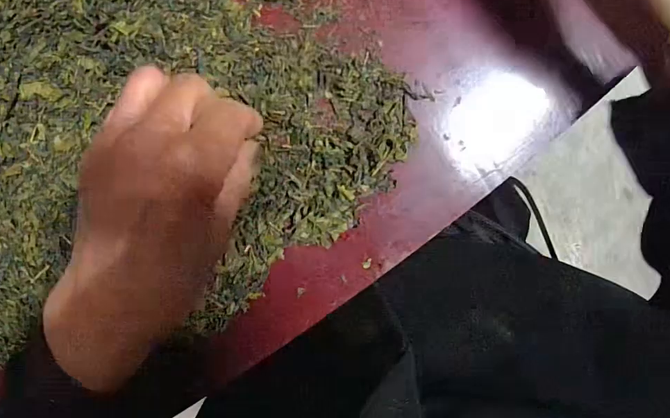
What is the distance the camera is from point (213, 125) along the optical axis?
160mm

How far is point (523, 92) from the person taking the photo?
244 millimetres

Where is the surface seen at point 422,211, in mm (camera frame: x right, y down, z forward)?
(52, 1, 252)

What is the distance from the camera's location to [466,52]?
24.0cm

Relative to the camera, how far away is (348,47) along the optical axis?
0.771 ft

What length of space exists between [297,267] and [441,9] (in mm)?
181

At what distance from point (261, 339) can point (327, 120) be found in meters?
0.14

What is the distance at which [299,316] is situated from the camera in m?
0.26

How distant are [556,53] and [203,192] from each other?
0.24 metres

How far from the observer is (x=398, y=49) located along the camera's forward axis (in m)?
0.24

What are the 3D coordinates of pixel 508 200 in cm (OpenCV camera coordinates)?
(15.6, -0.9, 36.3)

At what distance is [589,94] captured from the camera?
245 mm

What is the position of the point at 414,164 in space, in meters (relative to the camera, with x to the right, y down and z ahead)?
(0.046, -0.026, 0.246)

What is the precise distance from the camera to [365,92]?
23.8 centimetres

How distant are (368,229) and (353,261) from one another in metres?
0.02

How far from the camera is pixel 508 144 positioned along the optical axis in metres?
0.25

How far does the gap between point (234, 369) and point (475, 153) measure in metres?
0.21

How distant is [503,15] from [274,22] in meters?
0.14
